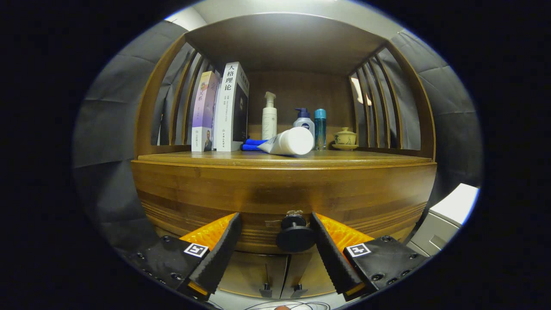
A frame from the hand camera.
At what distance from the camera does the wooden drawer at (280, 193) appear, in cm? 13.8 centimetres.
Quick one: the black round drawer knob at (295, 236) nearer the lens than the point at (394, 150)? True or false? True.
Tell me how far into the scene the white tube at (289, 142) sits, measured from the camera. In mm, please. 163 millimetres.
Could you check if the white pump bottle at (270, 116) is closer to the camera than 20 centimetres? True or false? False.
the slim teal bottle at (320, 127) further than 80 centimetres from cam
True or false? False.
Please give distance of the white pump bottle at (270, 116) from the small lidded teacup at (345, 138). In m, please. 0.233 metres.
